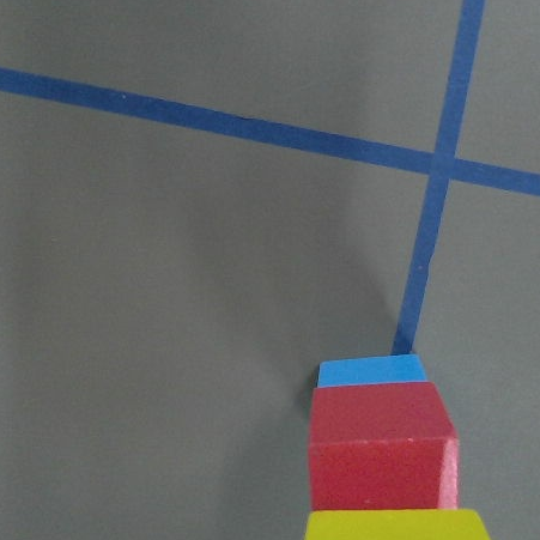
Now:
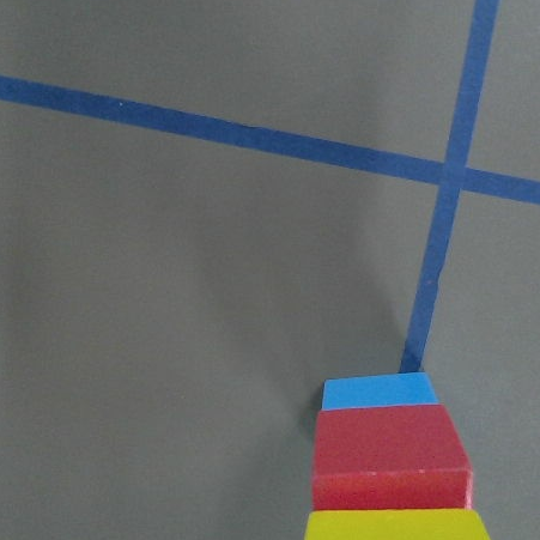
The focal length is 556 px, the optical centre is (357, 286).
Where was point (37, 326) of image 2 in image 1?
[43, 310]
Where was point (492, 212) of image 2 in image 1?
[480, 201]
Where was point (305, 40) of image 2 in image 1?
[301, 35]
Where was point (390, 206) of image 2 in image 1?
[383, 195]
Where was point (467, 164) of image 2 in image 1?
[456, 155]
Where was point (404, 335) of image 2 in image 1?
[395, 319]
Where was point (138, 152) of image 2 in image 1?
[140, 143]
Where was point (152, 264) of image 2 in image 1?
[154, 250]
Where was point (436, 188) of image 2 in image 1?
[426, 178]
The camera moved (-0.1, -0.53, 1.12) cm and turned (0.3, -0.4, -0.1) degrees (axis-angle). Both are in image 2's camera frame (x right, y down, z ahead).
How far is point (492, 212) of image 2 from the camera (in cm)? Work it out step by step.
In image 1: (480, 201)
Lens distortion: small
Corrected for the turn = (480, 201) rotated by (-0.3, 0.4, 0.1) degrees = (484, 204)
Shift in x = 484 - 492 = -8 px, too small to triangulate
Depth ≈ 25.3 cm
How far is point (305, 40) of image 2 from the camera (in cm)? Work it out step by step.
In image 1: (301, 35)
Lens distortion: small
Corrected for the turn = (301, 35) rotated by (-0.3, 0.4, 0.1) degrees = (305, 39)
Shift in y = 39 - 40 = -1 px, too small to triangulate
Depth ≈ 23.5 cm
